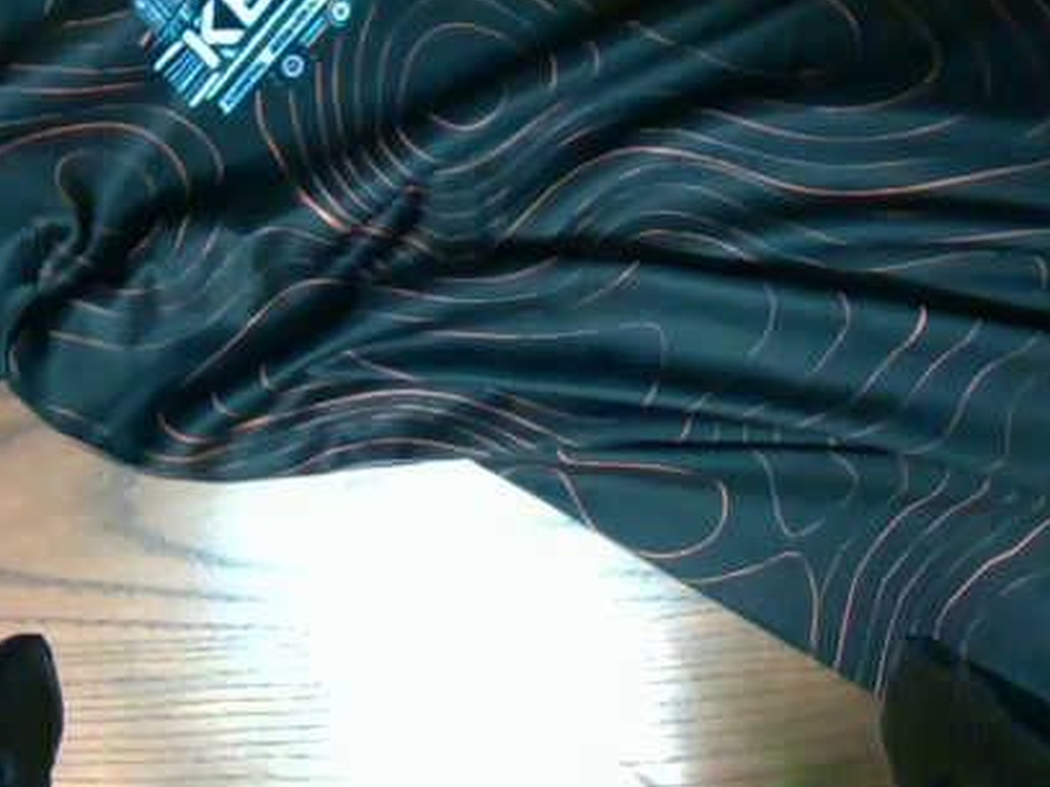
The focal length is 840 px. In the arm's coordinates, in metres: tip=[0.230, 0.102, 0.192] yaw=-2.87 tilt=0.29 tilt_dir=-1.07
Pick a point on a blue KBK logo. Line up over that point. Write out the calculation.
Blue KBK logo: pixel (236, 3)
Where the gripper would land: (508, 414)
Error right in the image ~ -0.087 m
Error up in the image ~ 0.133 m
Image right, in the arm's axes = (cos(yaw), sin(yaw)) = (cos(-2.87), sin(-2.87)) = (-0.963, -0.268)
Image up, in the arm's axes = (-sin(yaw), cos(yaw)) = (0.268, -0.963)
Move = error right * image right + error up * image up = -0.087 * (-0.963, -0.268) + 0.133 * (0.268, -0.963) = (0.119, -0.105) m
Target = tip + move = (0.230, 0.102) + (0.119, -0.105) = (0.349, -0.003) m
Distance to move = sqrt(0.119**2 + (-0.105)**2) = 0.159 m
Lined up before moving (within 0.02 m)? 0.159 >= 0.02, so no
